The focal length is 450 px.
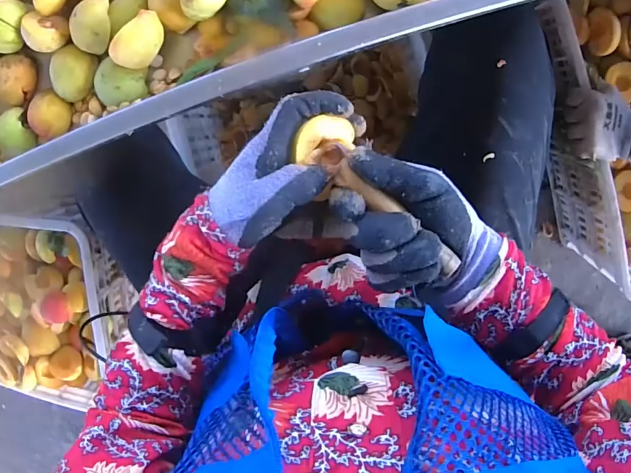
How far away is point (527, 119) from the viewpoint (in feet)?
1.364

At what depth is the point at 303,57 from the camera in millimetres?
345

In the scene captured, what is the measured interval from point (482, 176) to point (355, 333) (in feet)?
0.647

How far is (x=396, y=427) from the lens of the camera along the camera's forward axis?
0.867ft

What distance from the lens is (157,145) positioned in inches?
20.66

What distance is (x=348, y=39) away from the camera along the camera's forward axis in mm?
341

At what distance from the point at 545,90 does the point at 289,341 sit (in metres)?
0.368

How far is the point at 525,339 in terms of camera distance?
32.4 cm

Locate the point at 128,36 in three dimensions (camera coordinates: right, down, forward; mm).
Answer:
(-162, -172, 337)

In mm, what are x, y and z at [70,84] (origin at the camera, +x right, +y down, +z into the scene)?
(-247, -149, 384)

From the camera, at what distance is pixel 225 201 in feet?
1.023

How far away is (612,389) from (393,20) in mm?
353

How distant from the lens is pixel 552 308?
0.321 m

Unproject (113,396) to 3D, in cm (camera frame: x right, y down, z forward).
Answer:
(-16.4, 14.1, 33.4)

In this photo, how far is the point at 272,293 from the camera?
47.6 cm
